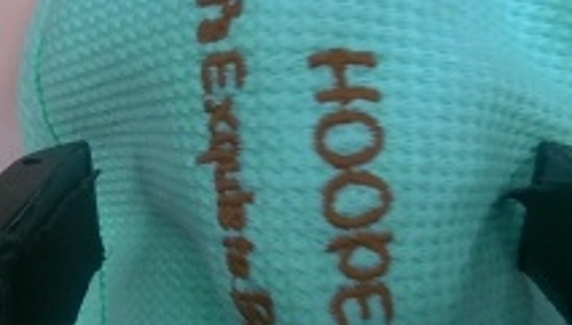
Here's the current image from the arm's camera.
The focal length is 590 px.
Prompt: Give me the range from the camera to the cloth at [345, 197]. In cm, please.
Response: Somewhere near 7.8 centimeters.

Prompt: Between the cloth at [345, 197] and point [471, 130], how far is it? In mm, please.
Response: About 21 millimeters.

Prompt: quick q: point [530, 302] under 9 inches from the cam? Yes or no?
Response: Yes

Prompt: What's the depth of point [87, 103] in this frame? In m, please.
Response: I'd say 0.096 meters.

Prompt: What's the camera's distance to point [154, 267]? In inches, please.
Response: I'd say 3.9 inches.

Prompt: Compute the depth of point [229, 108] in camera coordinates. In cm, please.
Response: Its depth is about 8.1 centimeters.

